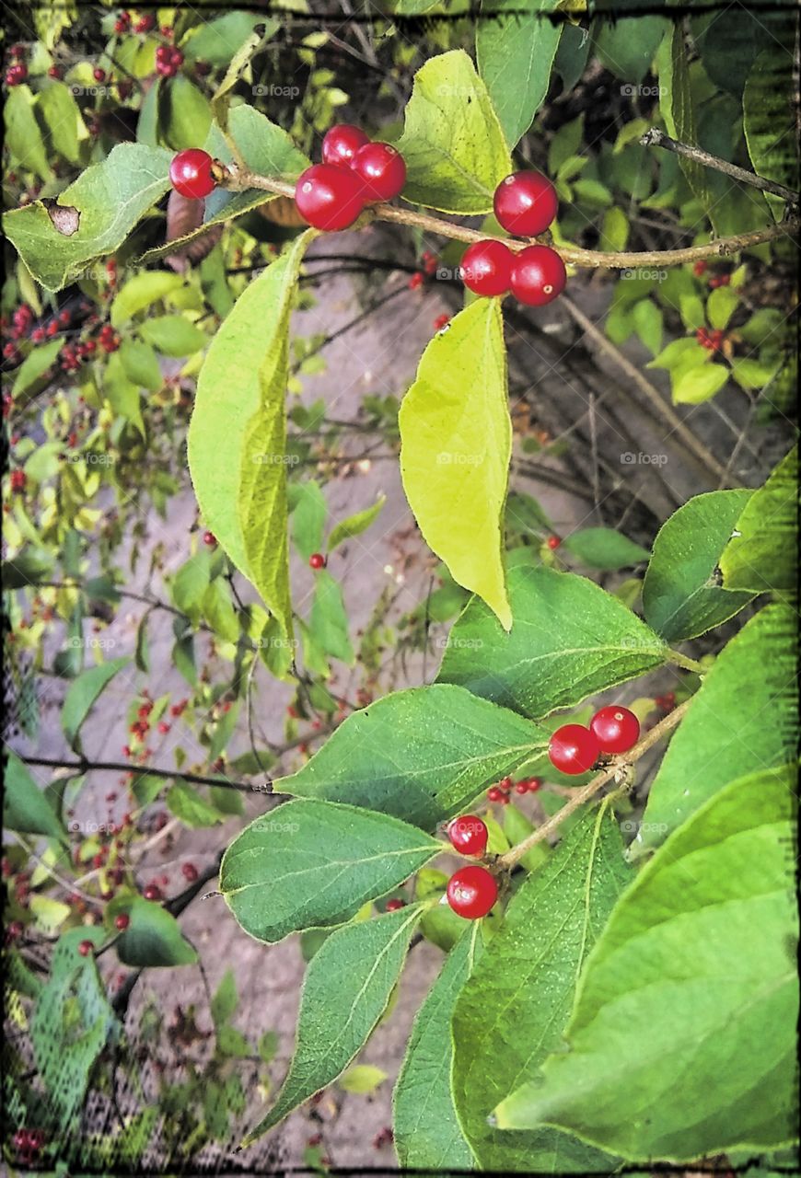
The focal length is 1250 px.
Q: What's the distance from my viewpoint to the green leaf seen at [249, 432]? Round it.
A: 14 centimetres or so.
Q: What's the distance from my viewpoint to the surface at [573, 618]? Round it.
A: 18 centimetres or so.
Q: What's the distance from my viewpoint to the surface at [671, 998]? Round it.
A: 12 centimetres or so.
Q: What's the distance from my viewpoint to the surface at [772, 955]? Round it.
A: 11 centimetres or so.
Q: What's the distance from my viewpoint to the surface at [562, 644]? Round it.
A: 18 centimetres or so.
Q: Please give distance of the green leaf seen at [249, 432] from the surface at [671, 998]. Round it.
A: ~7 centimetres
